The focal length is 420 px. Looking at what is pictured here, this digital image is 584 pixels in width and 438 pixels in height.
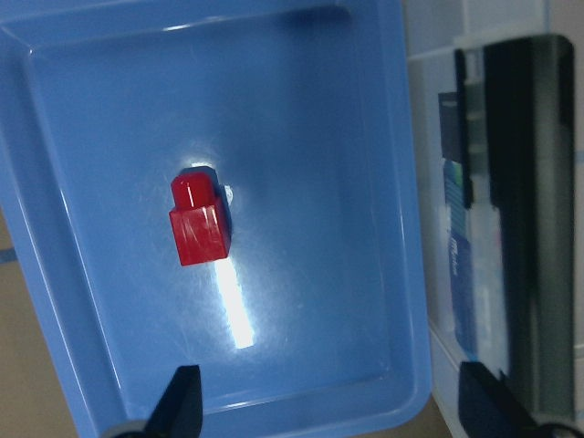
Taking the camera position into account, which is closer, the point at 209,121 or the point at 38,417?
the point at 209,121

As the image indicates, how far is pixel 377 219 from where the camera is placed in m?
0.315

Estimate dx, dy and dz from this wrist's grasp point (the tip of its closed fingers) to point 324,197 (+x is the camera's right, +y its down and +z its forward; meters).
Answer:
(0.009, -0.074, 0.148)

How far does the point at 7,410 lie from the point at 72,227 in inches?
6.34

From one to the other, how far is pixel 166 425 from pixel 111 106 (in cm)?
22.9

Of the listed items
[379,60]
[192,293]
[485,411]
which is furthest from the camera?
[192,293]

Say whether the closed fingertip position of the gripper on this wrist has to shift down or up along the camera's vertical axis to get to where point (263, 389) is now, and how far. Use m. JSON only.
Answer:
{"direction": "down", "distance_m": 0.079}

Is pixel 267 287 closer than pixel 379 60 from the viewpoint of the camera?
No

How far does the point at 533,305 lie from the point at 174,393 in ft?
0.396

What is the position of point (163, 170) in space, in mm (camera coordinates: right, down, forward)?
(-90, -35, 293)

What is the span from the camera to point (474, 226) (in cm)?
15.4

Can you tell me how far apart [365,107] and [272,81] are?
0.218 feet

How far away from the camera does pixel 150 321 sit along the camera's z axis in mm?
320

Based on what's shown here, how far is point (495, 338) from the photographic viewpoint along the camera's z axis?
16.7cm

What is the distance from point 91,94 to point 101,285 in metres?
0.134

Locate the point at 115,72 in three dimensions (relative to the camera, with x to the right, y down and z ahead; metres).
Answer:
(-0.116, -0.096, 0.274)

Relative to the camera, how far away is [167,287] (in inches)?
12.38

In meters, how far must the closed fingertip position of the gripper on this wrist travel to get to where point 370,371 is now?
0.207

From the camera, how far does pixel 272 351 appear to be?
0.335 meters

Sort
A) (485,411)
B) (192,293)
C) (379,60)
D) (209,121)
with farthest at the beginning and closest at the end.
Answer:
(192,293) → (209,121) → (379,60) → (485,411)

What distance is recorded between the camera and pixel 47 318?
282 mm

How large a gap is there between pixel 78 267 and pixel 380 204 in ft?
0.725

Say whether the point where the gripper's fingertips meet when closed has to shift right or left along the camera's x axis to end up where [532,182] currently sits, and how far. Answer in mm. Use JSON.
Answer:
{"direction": "right", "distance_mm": 62}

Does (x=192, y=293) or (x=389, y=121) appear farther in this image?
(x=192, y=293)

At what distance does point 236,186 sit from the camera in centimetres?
30.1

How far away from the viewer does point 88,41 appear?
0.876ft

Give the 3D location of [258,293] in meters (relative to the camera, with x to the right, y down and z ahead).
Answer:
(-0.027, 0.055, 0.322)
